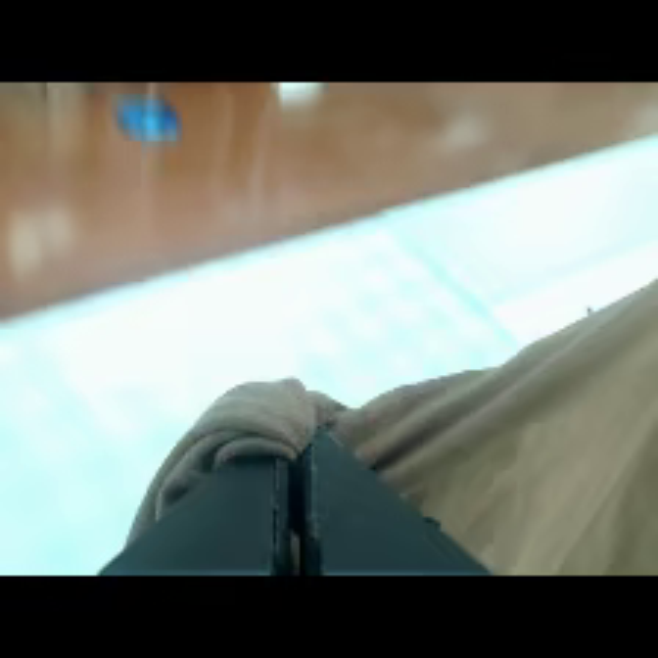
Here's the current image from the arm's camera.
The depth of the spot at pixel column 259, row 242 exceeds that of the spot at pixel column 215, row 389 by 199mm.
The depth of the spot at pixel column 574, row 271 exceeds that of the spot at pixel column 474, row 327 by 159mm.
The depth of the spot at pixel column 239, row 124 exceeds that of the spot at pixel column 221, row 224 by 183mm.
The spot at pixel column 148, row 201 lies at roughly 1050mm from the camera.
